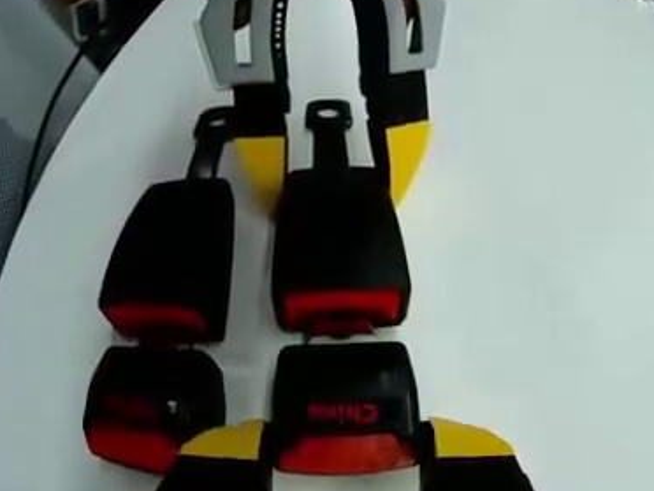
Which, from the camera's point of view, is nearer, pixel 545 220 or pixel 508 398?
pixel 508 398

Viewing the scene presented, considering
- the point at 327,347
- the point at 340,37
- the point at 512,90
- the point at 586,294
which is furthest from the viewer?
the point at 340,37

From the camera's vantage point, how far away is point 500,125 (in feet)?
0.77

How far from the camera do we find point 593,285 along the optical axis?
16.5 centimetres

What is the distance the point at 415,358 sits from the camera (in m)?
0.15

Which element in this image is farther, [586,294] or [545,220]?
[545,220]

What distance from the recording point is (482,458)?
7.7 centimetres

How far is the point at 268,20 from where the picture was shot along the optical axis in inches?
4.75

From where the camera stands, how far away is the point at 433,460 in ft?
0.26

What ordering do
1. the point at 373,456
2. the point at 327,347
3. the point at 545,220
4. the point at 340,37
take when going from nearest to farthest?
the point at 373,456, the point at 327,347, the point at 545,220, the point at 340,37

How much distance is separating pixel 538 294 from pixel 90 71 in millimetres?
410

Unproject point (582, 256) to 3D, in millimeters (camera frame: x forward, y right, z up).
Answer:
(176, 145, -6)

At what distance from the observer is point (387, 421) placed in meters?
0.11

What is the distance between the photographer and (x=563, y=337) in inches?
5.95

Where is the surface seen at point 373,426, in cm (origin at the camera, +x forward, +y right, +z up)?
(10.9, 1.5, -5.8)

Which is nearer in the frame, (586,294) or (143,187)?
(586,294)

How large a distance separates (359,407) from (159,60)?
33.2 centimetres

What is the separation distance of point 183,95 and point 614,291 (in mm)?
319

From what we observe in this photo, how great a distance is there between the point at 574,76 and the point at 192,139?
0.35 metres

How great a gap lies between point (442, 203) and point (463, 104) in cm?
10.1

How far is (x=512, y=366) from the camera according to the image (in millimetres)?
145

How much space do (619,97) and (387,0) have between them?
325mm

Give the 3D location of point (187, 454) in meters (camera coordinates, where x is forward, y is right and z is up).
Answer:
(0.080, -0.036, -0.054)
